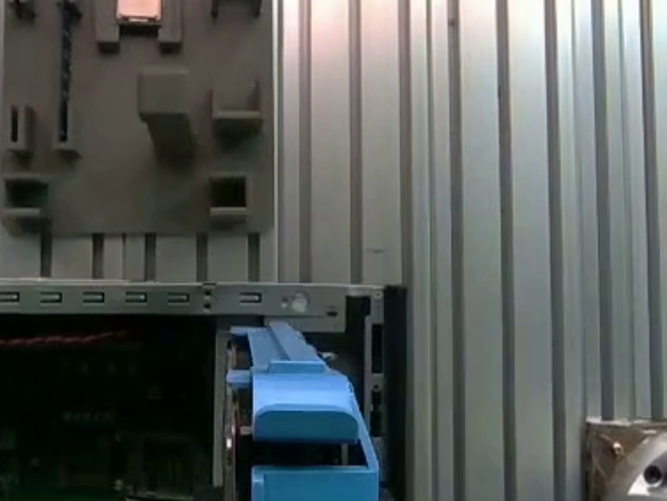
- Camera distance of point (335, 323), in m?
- 0.376 metres
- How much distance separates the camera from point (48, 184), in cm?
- 50.9 centimetres
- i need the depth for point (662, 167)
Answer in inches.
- 23.7 inches
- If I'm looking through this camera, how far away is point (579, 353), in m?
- 0.581 metres
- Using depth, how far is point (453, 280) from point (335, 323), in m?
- 0.213 metres
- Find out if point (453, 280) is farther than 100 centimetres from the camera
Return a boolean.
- false
